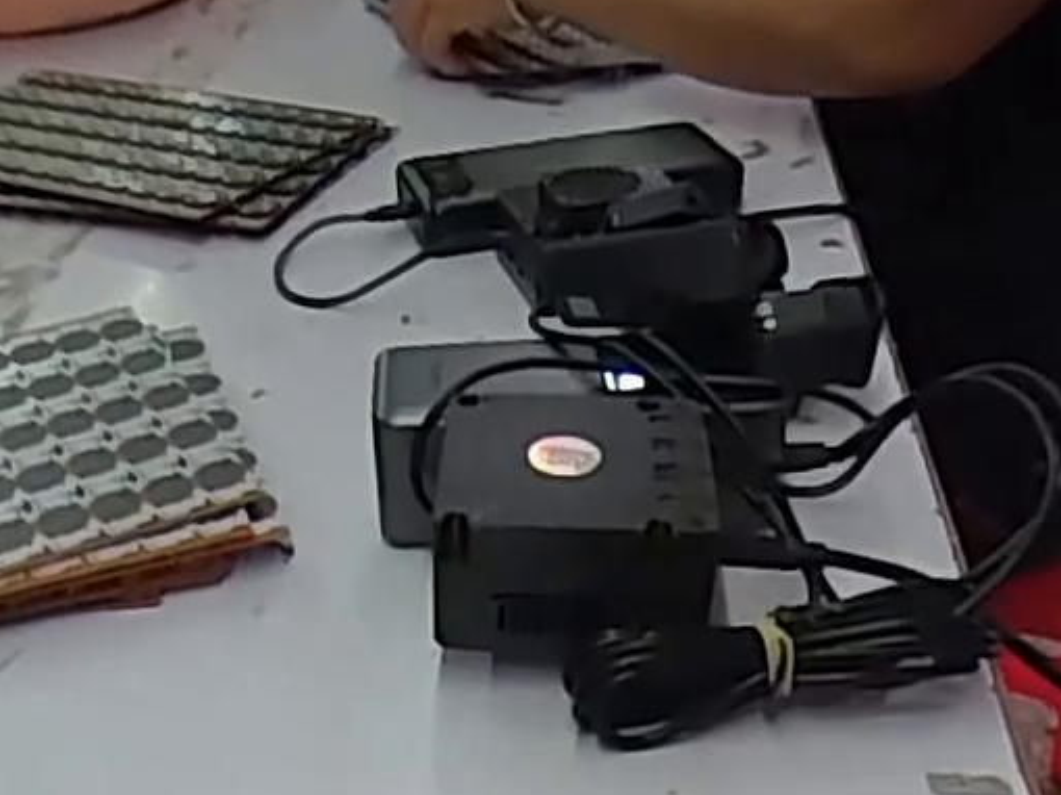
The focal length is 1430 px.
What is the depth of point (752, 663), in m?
0.375
